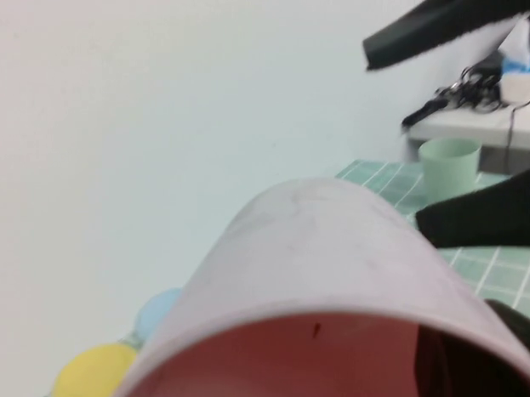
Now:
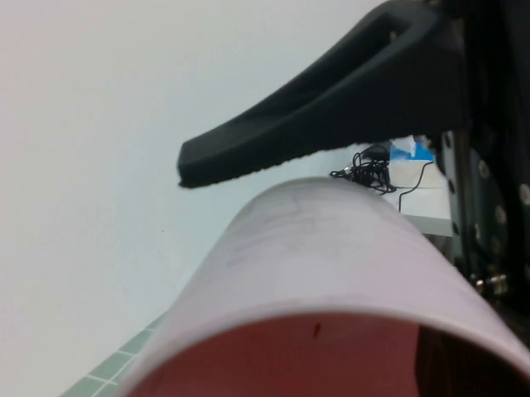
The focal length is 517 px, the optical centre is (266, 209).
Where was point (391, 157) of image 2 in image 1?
[504, 71]
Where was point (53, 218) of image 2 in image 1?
[188, 132]
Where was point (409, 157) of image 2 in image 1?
[524, 70]
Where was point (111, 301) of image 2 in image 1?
[234, 209]
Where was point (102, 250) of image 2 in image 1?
[227, 163]
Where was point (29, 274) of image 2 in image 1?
[171, 181]
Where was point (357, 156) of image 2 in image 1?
[466, 72]
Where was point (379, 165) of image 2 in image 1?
[490, 80]
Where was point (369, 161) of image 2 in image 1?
[479, 77]
